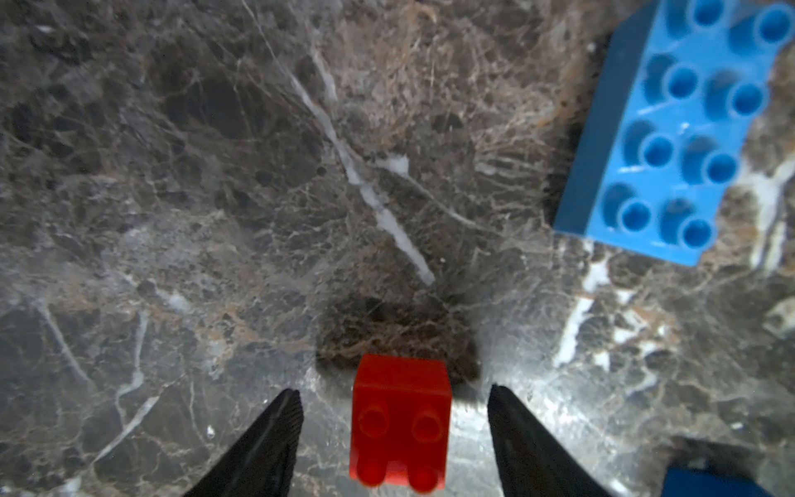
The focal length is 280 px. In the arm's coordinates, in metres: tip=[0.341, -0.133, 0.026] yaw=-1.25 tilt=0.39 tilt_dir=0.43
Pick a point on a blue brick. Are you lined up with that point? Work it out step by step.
Blue brick: pixel (683, 94)
Going straight down, the gripper lands at: (390, 398)
Gap right in the image ≈ 0.075 m
Gap up in the image ≈ 0.088 m
Image right, in the arm's axes = (cos(yaw), sin(yaw)) = (cos(-1.25), sin(-1.25)) = (0.315, -0.949)
Image up, in the arm's axes = (-sin(yaw), cos(yaw)) = (0.949, 0.315)
Move = gap right × image right + gap up × image up = 0.075 × (0.315, -0.949) + 0.088 × (0.949, 0.315) = (0.107, -0.043) m
Goal = tip + move = (0.341, -0.133) + (0.107, -0.043) = (0.448, -0.176) m
Distance to move = √(0.107² + (-0.043)²) = 0.115 m
Lined up (within 0.02 m)? 0.115 ≥ 0.02, so no
